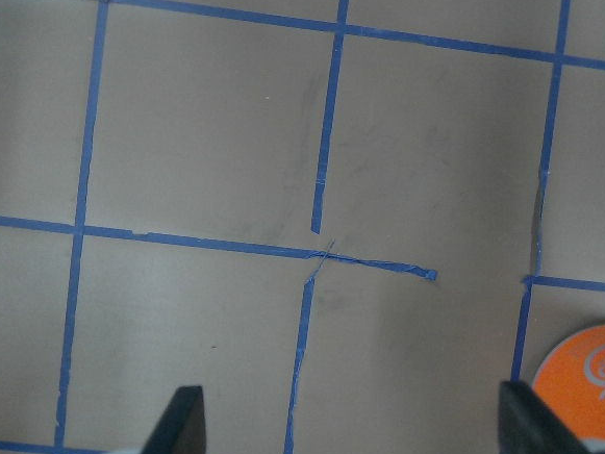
- Can you tell how much farther the camera is from the point at (449, 207) than from the point at (190, 394)?
- ~37.5 centimetres
- Please report the distance between the lens and the point at (270, 434).
- ~52.8 centimetres
- What's the depth to the point at (568, 400)?
- ~46.1 centimetres
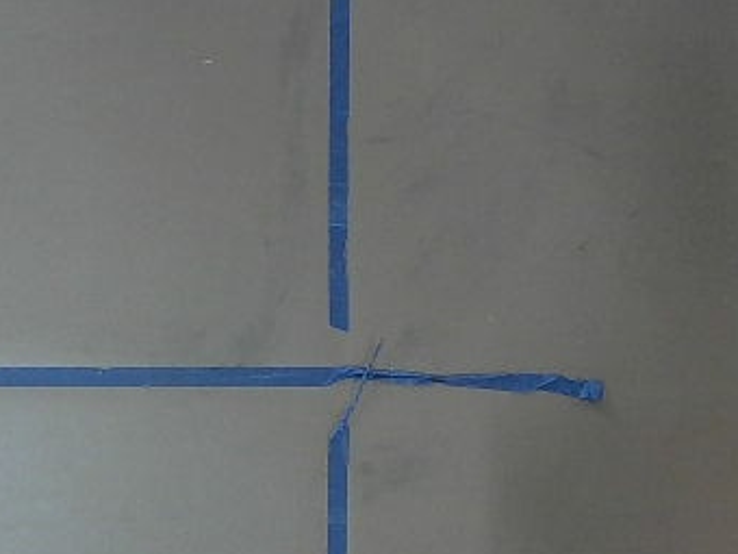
- Please report the distance between the lens and the point at (602, 505).
- ~52.1 centimetres
- What's the depth to the point at (522, 70)?
- ~51.7 centimetres
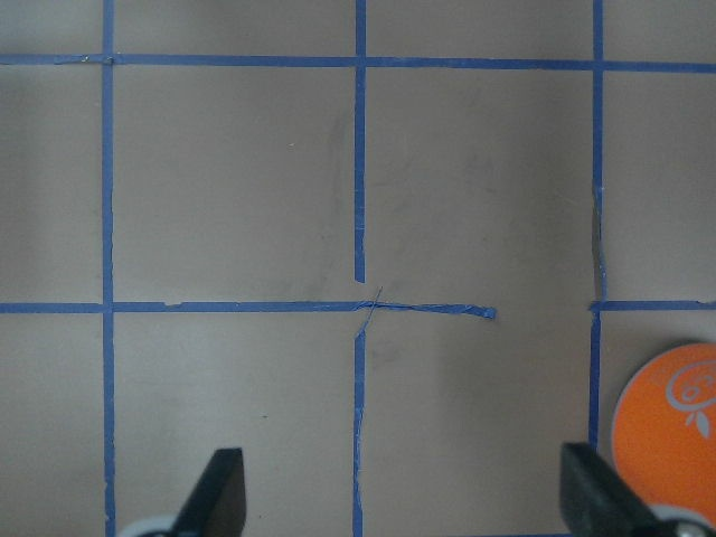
- Please report the distance between the lens and the point at (100, 41).
- ~49.5 centimetres
- What's the depth to the point at (615, 446)?
- ~50.5 centimetres
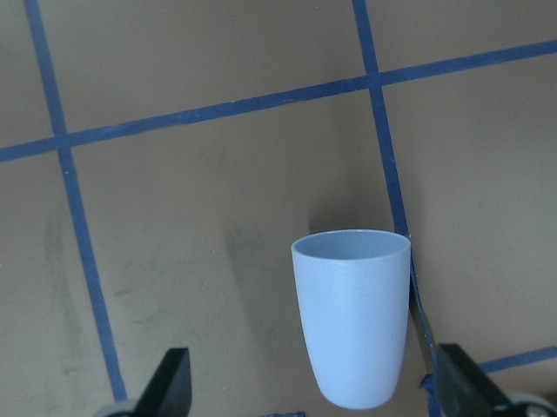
- Please report the distance between the lens and the point at (451, 199).
- ~31.1 centimetres
- What's the depth to the point at (163, 298)?
- ~30.6 centimetres
